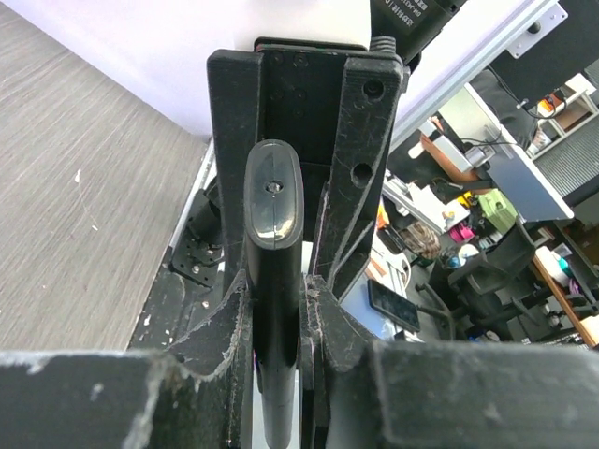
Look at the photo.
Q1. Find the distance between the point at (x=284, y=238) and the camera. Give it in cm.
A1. roughly 9.0 cm

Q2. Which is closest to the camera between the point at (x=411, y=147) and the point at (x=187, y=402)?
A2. the point at (x=187, y=402)

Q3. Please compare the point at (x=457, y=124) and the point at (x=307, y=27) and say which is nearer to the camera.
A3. the point at (x=307, y=27)

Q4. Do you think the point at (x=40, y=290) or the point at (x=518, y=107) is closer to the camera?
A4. the point at (x=40, y=290)

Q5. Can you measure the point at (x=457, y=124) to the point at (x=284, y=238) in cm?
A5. roughly 98.9 cm

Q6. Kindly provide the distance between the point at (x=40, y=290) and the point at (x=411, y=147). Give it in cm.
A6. roughly 126.2 cm

